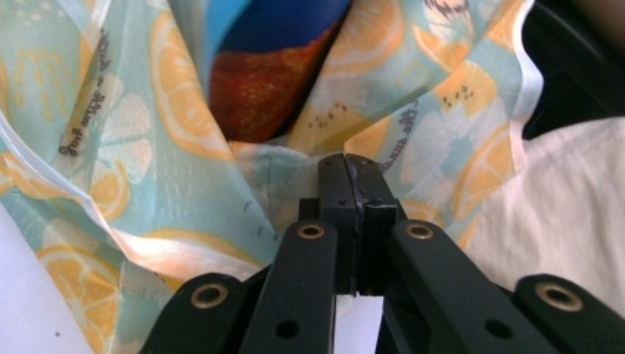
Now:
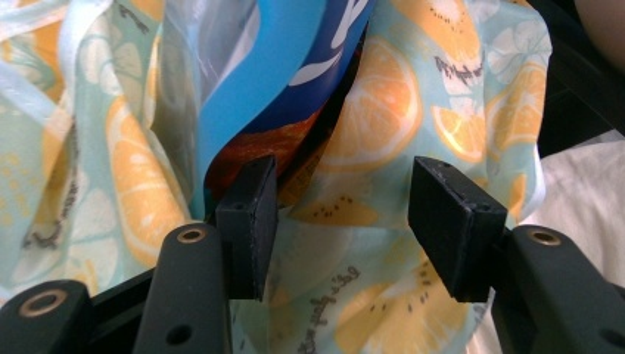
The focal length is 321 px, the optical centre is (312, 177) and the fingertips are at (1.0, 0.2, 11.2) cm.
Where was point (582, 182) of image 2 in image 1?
[572, 153]
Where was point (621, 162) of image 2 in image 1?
[610, 136]
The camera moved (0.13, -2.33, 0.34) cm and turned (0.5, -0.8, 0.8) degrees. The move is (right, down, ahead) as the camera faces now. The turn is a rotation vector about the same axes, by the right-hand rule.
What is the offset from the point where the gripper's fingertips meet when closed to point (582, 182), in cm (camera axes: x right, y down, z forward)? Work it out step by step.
Match in image 1: (572, 153)
Lens distortion: small
With the camera's turn undone = (572, 153) rotated by (-0.5, 0.8, -0.8) degrees = (579, 152)
Disparity in y = 152 - 182 = -30 px
Pixels from centre = 152 - 177 = -25 px
Depth = (focal length * move down - pixels from centre * move ahead) / disparity = (321 * (-2.33) - (-25) * 0.34) / (-30) = (-747.93 - (-8.5)) / (-30) = -739.43 / (-30) = 24.6 cm
Right of the camera: about 21.0 cm
Down from the camera: about 0.4 cm
Offset = (right, down, depth) - fingertips = (21.0, 0.4, 24.6) - (1.0, 0.2, 11.2) = (20.0, 0.2, 13.4) cm
If I closed now, would that point be between the fingertips? no
